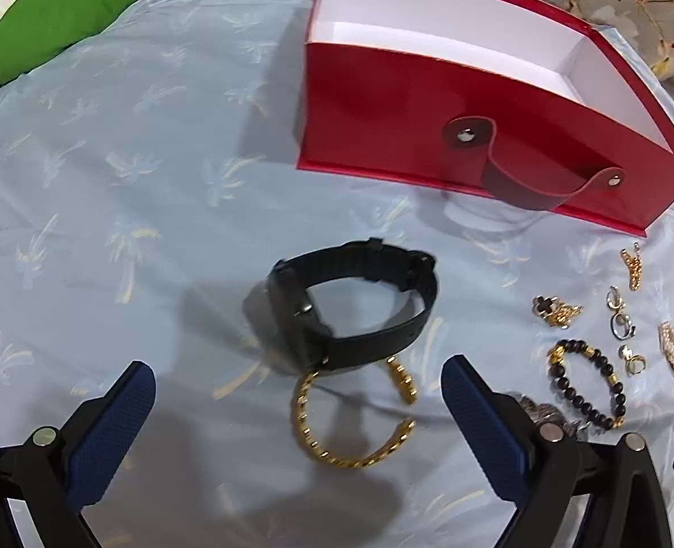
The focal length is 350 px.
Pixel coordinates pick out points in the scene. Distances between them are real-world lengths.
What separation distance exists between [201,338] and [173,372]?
0.024 metres

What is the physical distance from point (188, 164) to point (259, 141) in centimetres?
5.4

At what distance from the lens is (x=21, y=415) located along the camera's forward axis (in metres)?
0.131

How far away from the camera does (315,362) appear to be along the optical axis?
0.489ft

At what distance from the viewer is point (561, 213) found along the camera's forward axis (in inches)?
9.05

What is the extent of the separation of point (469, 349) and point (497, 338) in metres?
0.020

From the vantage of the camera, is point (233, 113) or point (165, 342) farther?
point (233, 113)

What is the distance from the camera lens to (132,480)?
0.131m

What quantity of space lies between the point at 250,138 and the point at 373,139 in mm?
93

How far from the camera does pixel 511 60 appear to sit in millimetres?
328

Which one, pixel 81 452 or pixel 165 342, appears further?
pixel 165 342

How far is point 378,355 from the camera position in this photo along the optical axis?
0.496 ft

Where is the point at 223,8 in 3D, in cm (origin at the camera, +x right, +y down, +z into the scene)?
(-13.4, -33.7, 33.2)

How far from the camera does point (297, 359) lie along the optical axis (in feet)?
0.543

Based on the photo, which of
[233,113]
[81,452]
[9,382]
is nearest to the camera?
[81,452]

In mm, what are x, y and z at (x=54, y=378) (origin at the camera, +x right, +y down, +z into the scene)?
(-159, 64, 146)

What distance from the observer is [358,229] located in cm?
20.6

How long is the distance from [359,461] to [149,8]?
576mm

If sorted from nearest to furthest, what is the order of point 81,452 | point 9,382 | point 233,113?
1. point 81,452
2. point 9,382
3. point 233,113

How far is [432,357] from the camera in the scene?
0.574ft

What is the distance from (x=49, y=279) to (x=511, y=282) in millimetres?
297

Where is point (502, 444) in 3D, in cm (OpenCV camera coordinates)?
(4.2, 4.2, 7.3)

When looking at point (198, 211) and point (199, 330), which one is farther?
point (198, 211)
